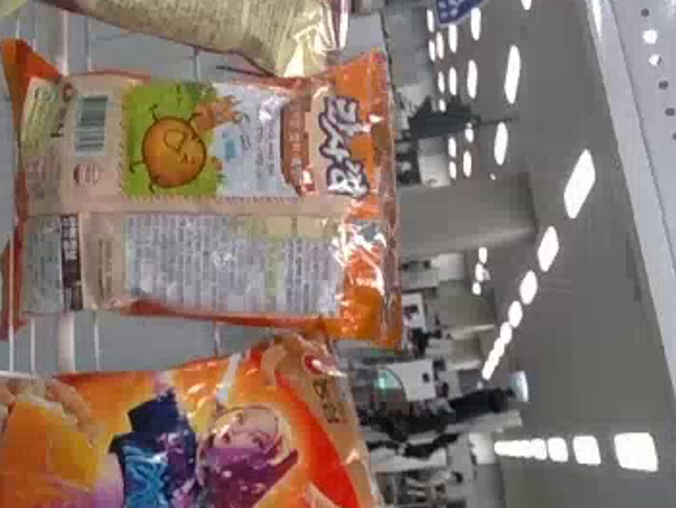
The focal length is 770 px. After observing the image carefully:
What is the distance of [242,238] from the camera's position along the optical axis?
0.421 meters

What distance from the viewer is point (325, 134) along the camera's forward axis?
439 mm

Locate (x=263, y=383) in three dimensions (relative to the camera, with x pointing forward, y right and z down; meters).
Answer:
(0.404, -0.040, 0.069)

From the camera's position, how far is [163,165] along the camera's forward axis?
41.5 centimetres

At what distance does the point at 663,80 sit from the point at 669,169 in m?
0.055

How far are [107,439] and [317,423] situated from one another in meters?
0.110

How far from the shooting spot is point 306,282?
426 mm

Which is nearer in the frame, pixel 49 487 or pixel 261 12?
pixel 49 487

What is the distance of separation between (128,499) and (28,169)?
0.637 ft

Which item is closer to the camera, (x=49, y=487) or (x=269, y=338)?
(x=49, y=487)

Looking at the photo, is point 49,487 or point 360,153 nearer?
point 49,487

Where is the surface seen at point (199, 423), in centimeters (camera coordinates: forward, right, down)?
(37.9, -6.9, 8.5)

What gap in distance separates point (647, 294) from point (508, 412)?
3784 millimetres

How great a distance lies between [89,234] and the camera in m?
0.409

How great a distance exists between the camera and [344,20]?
564mm

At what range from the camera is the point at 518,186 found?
6476 mm

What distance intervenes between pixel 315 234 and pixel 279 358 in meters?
0.072

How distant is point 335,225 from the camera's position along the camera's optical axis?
0.432 meters

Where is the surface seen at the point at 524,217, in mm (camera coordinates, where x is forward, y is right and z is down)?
(6369, 1520, -304)

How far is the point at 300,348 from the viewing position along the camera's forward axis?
433 mm

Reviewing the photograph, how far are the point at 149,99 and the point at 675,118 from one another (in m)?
0.299
